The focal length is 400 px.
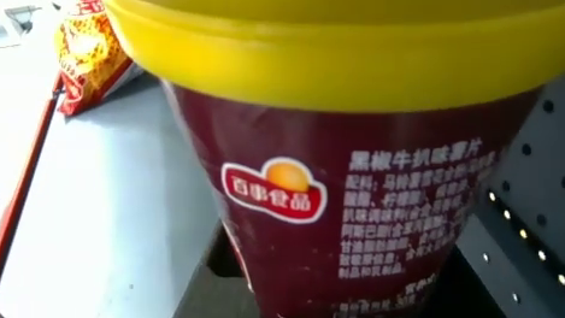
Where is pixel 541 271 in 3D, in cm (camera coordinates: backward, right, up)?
(-17.4, 11.8, -5.2)

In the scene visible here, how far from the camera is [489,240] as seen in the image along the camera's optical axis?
8.02 inches

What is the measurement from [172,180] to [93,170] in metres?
0.070

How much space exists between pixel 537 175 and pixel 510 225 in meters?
0.033

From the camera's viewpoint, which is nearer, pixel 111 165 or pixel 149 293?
pixel 149 293

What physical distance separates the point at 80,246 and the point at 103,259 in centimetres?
2.2

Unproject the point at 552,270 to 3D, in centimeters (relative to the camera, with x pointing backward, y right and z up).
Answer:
(-16.9, 11.9, -4.9)

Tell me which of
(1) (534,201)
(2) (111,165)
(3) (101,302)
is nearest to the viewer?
(1) (534,201)

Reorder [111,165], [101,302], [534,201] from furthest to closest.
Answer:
[111,165]
[101,302]
[534,201]

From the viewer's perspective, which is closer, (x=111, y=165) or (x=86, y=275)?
(x=86, y=275)

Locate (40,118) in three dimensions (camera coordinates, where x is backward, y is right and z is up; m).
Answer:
(-0.397, -0.245, 0.041)

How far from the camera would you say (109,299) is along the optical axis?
0.236m

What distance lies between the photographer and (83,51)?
402mm

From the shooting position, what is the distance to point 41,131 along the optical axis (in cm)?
38.0

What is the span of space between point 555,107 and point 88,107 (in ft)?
1.327

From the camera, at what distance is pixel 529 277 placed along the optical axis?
0.595 ft

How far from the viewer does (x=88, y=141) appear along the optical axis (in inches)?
13.79

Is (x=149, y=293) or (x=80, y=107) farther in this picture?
(x=80, y=107)

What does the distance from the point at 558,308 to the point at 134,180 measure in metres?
0.284

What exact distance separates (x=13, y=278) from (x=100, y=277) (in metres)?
0.057

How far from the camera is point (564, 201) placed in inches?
6.19

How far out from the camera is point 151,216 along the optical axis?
0.931ft

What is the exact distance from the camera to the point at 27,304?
0.235 meters
